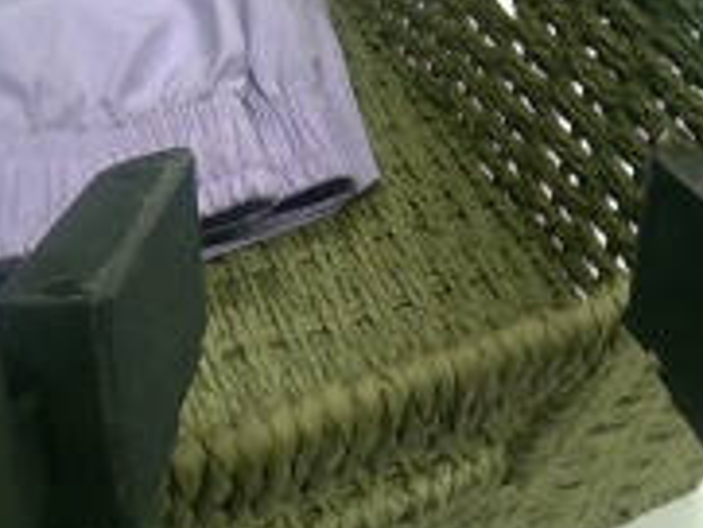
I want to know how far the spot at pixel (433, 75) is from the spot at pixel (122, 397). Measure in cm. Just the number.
24.4
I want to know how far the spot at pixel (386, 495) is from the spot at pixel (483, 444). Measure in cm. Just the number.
2.0
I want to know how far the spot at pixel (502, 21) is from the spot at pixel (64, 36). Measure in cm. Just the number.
13.0
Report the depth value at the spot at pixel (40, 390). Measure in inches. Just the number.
3.0
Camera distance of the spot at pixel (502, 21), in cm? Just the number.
25.6
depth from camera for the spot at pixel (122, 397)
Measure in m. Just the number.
0.079
